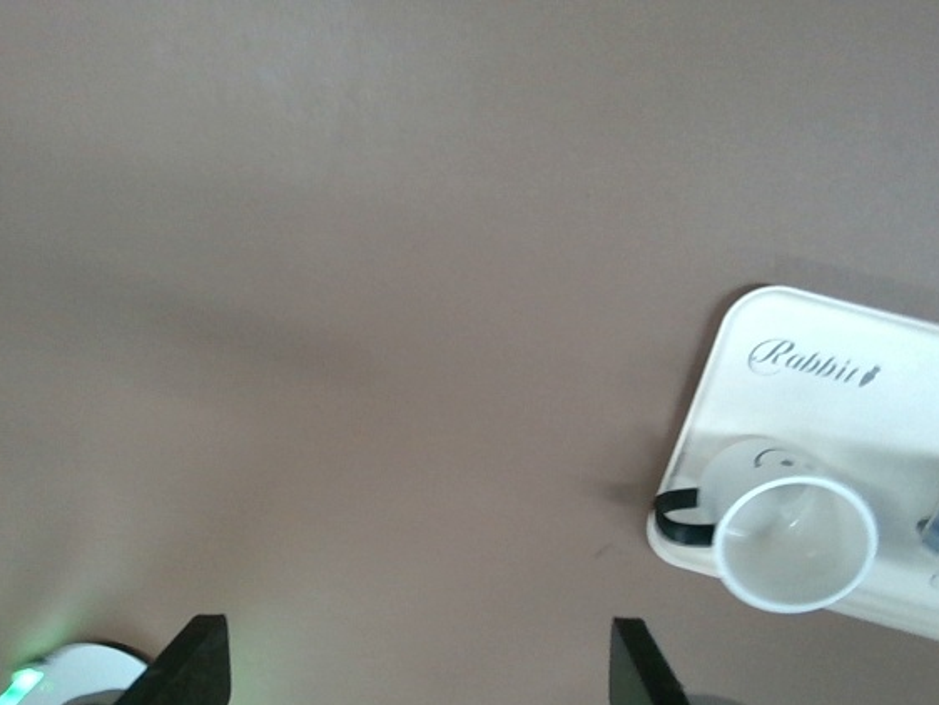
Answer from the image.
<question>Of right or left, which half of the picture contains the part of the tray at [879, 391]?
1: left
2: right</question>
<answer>2: right</answer>
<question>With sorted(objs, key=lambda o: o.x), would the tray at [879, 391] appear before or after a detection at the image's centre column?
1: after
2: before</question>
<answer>1: after</answer>
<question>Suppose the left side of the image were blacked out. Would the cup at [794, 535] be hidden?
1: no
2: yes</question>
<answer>1: no</answer>
